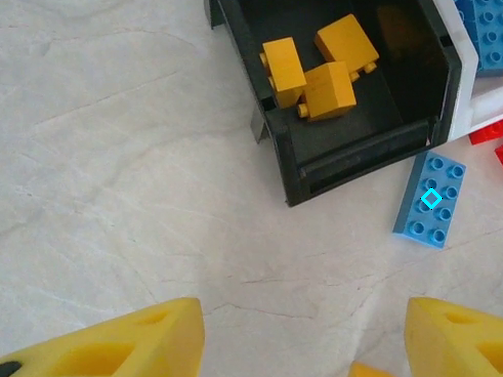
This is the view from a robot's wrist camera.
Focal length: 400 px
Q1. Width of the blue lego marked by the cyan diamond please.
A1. That'd be about 0.036 m.

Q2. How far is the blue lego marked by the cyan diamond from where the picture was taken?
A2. 0.284 m from the camera.

